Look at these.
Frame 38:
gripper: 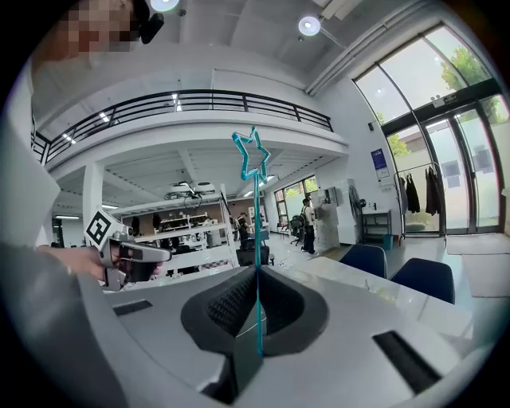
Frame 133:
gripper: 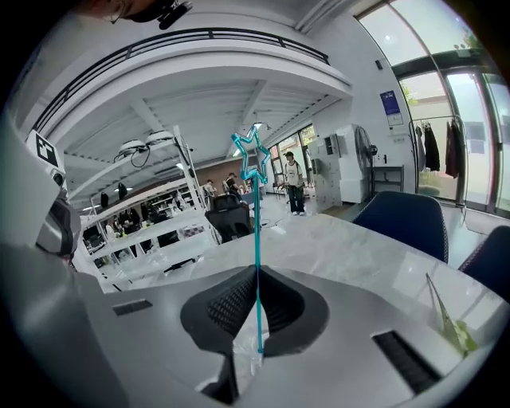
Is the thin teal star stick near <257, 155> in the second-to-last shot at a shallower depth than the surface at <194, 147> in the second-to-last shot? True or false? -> False
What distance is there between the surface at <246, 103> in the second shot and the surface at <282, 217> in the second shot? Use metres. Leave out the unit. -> 3.42
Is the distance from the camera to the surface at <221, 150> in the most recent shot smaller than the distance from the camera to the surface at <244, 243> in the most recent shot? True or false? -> False
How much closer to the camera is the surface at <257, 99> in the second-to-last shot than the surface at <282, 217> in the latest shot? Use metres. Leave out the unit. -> 1.43
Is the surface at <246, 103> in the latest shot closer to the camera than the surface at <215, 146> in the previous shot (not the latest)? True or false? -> False
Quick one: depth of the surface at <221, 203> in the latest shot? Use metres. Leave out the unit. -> 1.46
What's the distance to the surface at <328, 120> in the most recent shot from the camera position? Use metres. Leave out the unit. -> 2.94
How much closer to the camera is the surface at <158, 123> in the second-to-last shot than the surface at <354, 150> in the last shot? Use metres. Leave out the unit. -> 1.00
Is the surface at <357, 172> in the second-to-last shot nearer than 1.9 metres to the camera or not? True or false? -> False
